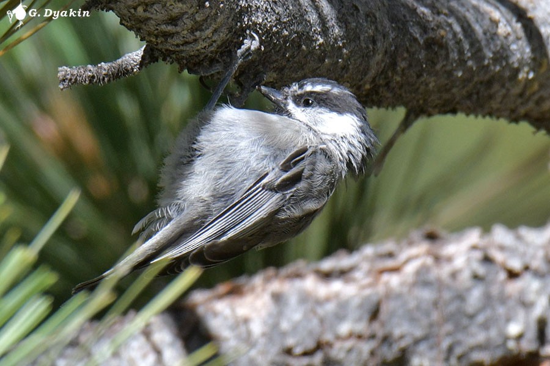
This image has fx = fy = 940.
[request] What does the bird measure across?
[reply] 4.8 centimetres
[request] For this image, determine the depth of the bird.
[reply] 30.4 centimetres
